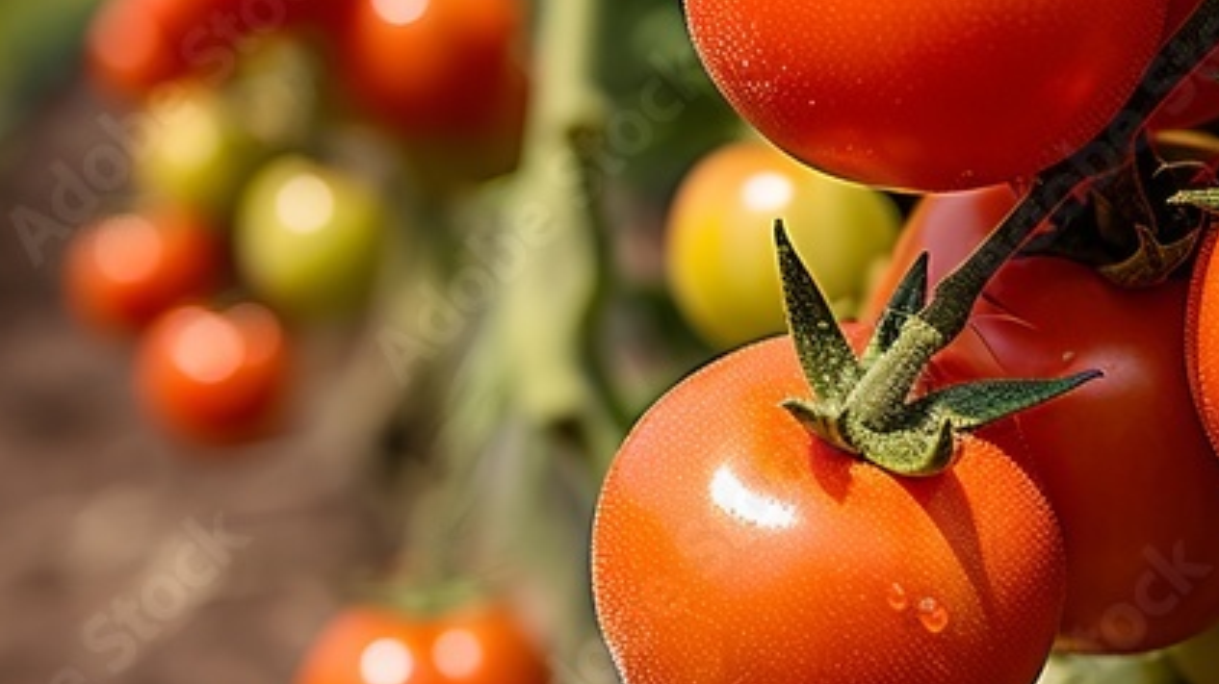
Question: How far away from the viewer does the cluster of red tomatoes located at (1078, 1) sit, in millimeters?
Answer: 291 millimeters

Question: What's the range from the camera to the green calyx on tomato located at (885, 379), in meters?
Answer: 0.306 meters

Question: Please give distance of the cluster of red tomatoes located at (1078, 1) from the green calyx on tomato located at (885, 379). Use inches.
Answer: 2.2 inches

